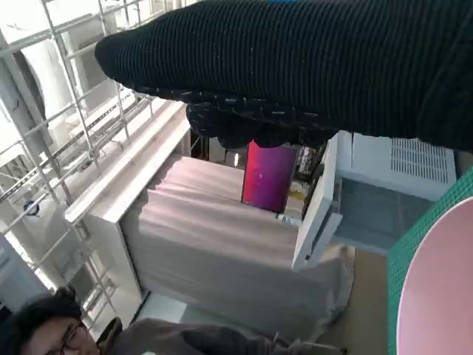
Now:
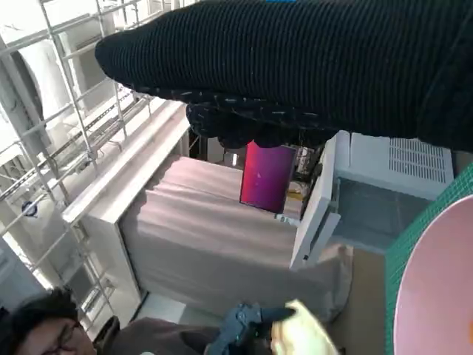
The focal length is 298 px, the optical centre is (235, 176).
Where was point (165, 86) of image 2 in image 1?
on the gripper
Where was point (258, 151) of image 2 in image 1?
[259, 152]
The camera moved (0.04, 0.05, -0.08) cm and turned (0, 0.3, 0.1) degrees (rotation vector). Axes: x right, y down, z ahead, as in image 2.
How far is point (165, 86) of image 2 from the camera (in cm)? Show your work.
Same point in image 1: it moves with the camera, so can't triangulate
Depth ≈ 7.9 cm
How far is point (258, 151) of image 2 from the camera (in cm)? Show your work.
Same point in image 1: (259, 152)
Lens distortion: small
With the camera's turn undone = (259, 152) rotated by (0, -0.3, -0.1) degrees = (257, 152)
Disparity in x = 257 - 258 = -1 px, too small to triangulate
Depth ≈ 110.4 cm
